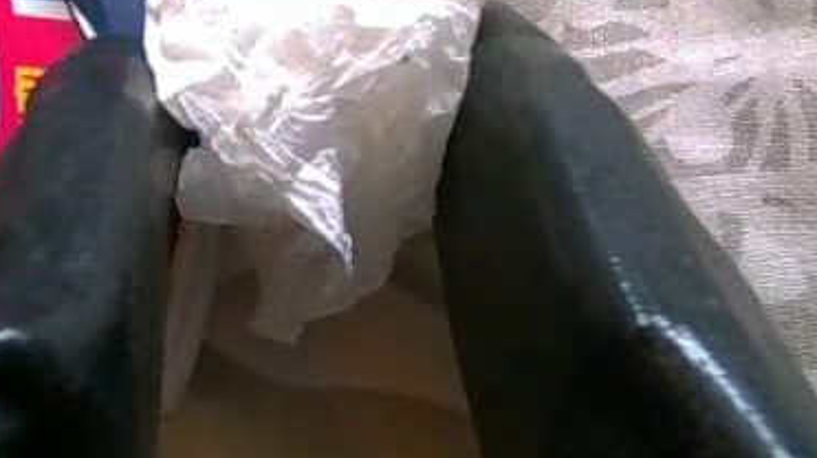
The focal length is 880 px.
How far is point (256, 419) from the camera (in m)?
0.100
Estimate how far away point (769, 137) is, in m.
0.087
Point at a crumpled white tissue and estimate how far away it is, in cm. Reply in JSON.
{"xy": [322, 31], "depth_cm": 7.7}
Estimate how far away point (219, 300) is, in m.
0.093
